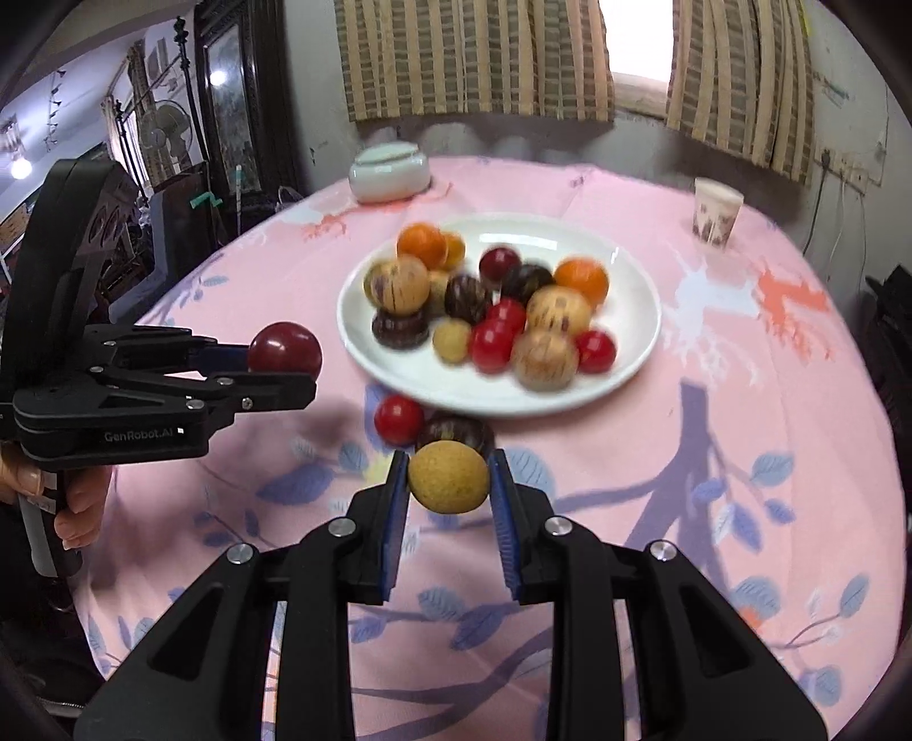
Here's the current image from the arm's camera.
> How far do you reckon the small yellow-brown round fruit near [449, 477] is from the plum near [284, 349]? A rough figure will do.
0.11 m
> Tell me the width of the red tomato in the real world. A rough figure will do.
0.03 m
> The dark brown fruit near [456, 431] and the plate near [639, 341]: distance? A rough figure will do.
0.14 m
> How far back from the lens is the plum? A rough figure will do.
0.16 m
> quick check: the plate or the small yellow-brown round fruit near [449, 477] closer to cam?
the small yellow-brown round fruit
